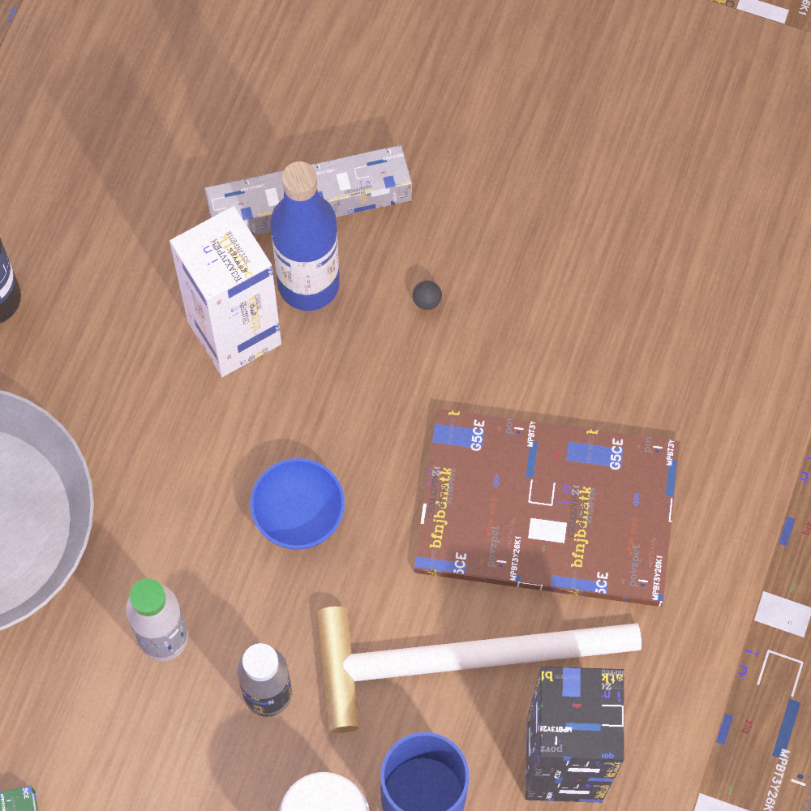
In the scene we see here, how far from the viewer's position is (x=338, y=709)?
1977 millimetres

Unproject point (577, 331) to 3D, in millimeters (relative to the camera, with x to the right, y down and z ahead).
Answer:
(165, -71, 2132)

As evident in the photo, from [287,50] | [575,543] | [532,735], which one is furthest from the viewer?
[287,50]

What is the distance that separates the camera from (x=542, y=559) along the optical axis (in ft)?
6.681

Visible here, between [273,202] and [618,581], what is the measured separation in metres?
0.490

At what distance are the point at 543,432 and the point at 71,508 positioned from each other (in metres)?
0.444

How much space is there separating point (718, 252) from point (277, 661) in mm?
614

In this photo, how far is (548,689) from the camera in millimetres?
1808

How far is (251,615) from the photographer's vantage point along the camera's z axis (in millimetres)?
2033

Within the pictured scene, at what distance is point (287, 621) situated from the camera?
2.031 m

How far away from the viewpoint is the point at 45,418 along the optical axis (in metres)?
2.054

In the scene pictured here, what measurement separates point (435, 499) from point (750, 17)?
1.999ft

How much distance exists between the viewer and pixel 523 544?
80.36 inches

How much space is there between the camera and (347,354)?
2122 millimetres

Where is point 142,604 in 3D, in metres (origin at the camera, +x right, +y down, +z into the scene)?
(-0.224, 0.169, 1.888)

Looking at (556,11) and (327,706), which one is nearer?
(327,706)

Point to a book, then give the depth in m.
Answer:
(548, 508), 2.053 m

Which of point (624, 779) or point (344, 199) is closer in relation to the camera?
point (624, 779)
